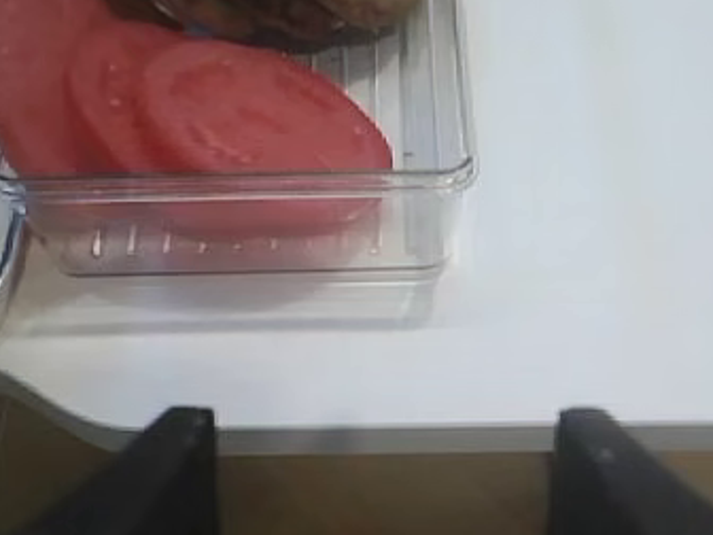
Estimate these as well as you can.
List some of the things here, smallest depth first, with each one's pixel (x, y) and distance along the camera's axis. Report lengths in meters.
red tomato slice: [211, 107], 0.306 m
red tomato slice: [107, 64], 0.308 m

